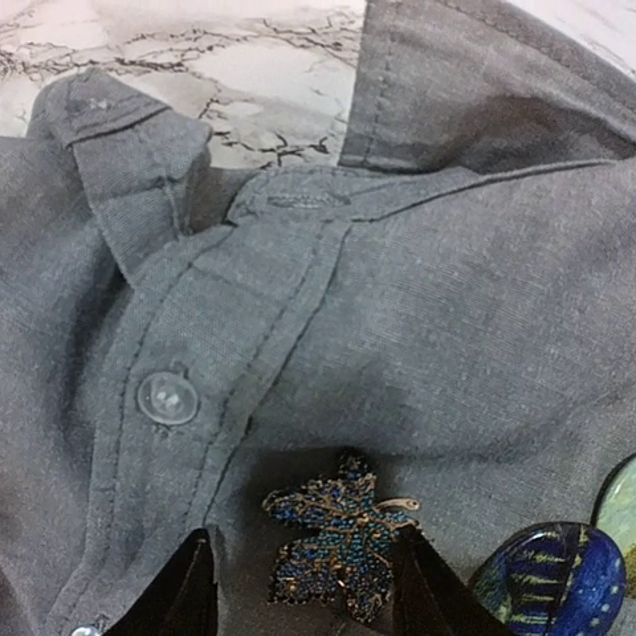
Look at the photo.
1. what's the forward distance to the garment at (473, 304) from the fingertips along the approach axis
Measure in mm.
23 mm
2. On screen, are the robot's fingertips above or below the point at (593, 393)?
below
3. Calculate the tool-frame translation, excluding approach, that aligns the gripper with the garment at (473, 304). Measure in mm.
right 37 mm; up 50 mm
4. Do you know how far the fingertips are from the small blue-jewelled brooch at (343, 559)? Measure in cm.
1.0 cm
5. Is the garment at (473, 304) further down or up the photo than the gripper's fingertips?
up
